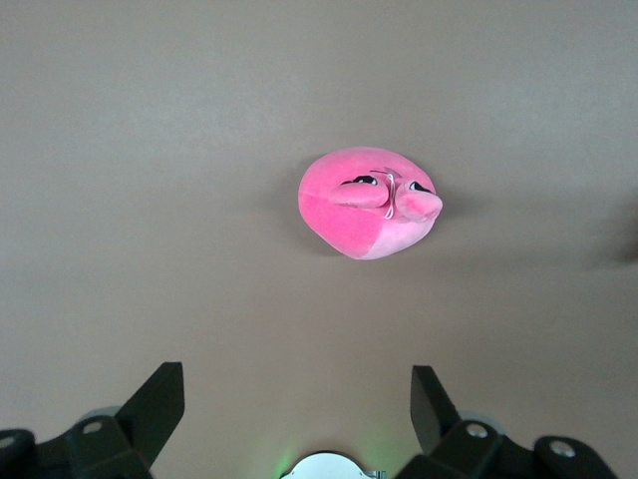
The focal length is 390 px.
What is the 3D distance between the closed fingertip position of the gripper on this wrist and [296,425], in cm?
57.4

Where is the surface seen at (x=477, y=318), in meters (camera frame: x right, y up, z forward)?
(0.247, -0.119, 0.612)

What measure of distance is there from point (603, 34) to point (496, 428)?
2.020 feet

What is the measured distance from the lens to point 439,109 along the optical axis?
54.8 cm

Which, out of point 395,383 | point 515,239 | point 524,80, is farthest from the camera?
point 395,383

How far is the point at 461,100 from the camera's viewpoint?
1.782 feet

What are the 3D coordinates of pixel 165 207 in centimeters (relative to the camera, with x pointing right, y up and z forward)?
(-24.4, 5.7, 60.3)

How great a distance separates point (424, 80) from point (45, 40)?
551mm

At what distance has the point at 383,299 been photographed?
2.019ft

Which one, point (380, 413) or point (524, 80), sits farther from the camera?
point (380, 413)

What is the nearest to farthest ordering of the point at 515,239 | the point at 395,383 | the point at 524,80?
the point at 524,80
the point at 515,239
the point at 395,383

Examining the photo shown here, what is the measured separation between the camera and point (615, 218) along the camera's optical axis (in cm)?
56.6

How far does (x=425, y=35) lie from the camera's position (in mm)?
527

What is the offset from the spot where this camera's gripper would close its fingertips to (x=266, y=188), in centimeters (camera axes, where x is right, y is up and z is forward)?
(-7.4, 14.7, 42.3)

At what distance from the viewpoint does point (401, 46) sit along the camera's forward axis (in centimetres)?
53.2

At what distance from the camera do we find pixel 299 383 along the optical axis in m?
0.657

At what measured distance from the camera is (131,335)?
0.656m

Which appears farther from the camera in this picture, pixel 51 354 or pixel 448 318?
pixel 51 354

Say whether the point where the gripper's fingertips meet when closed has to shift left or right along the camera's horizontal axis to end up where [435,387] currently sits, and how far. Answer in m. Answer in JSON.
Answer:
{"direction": "right", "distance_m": 0.049}

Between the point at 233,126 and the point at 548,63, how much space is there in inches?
17.73

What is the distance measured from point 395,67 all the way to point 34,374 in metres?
0.796

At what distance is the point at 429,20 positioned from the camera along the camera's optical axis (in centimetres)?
52.3

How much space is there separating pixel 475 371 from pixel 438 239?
234 mm

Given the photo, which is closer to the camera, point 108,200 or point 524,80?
point 524,80

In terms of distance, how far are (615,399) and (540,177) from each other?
39.4 cm

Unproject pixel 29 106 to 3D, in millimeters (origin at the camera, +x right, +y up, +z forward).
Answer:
(-444, 208, 581)

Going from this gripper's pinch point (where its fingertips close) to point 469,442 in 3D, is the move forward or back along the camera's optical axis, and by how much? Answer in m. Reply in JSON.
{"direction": "back", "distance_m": 0.063}
